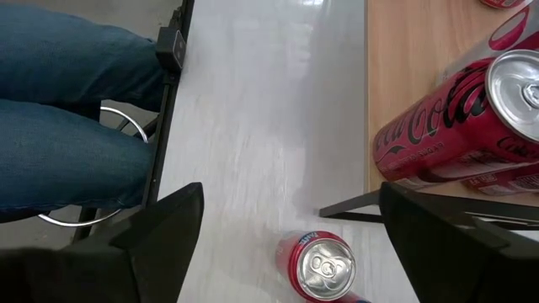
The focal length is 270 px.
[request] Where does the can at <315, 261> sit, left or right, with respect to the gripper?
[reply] right
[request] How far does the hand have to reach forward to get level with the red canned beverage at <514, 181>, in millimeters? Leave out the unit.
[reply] 82
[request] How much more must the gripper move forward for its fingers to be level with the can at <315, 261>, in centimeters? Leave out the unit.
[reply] 9.8
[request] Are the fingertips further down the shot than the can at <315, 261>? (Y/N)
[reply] N
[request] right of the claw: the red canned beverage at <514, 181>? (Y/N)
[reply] Y
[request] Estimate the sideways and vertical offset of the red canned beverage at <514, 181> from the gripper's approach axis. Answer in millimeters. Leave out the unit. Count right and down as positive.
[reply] (169, 34)
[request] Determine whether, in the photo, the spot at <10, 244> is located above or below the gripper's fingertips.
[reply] below
